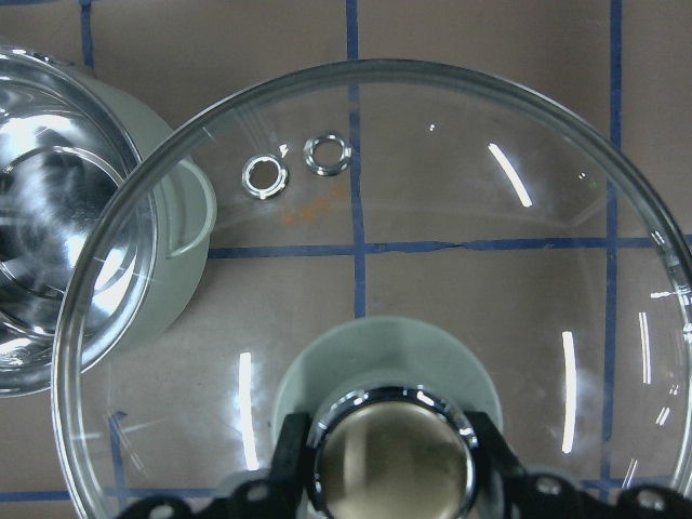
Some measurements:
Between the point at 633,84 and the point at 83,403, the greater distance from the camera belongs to the point at 633,84.
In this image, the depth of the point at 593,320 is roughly 18.5 inches.
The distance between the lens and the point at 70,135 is 16.5 inches.
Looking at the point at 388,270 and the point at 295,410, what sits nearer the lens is the point at 295,410.
